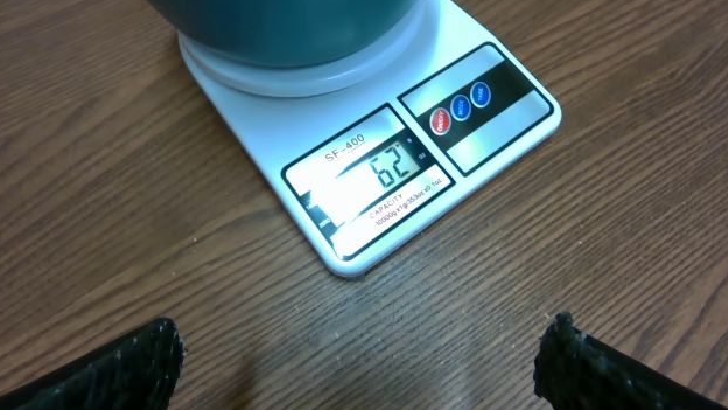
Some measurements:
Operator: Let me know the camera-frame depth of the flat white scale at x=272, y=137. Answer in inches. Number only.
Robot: 7.6
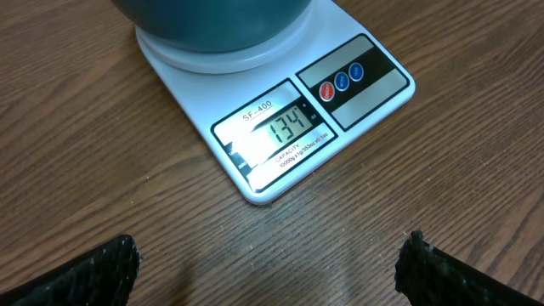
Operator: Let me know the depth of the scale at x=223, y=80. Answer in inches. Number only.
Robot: 7.8
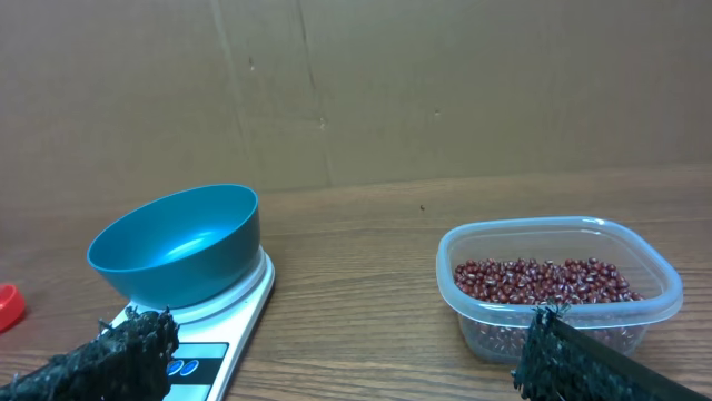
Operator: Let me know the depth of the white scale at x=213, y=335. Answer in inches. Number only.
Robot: 12.9
